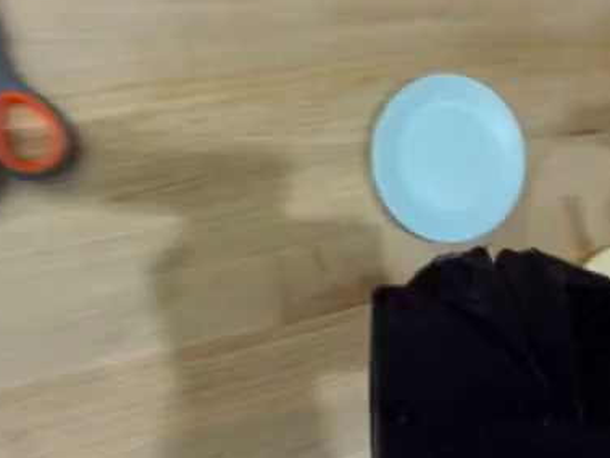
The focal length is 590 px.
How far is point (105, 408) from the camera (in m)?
0.330
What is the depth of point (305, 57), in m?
0.377
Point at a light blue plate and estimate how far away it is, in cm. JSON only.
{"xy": [447, 142], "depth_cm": 40.4}
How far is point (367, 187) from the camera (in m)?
0.387
